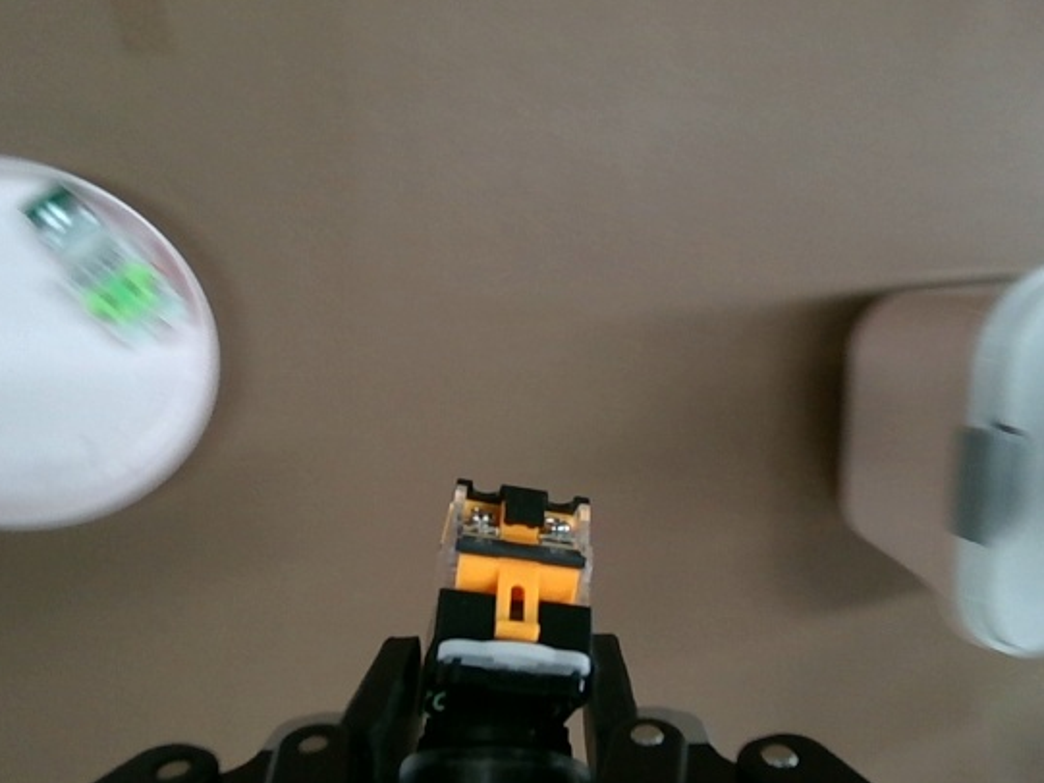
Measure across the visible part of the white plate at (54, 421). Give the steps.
Physical size ~ 18.3 cm
Opposite edges: (71, 176), (71, 523)
Size in pixels = 523 - 176 = 347 px
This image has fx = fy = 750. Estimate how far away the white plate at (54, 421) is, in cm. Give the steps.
Distance = focal length * physical size / size in pixels = 750 * 18.3 / 347 = 39.6 cm
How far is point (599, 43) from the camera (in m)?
0.449
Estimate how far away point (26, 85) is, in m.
0.365
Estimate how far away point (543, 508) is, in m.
0.147
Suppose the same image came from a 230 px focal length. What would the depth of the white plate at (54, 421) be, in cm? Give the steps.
Distance = focal length * physical size / size in pixels = 230 * 18.3 / 347 = 12.1 cm
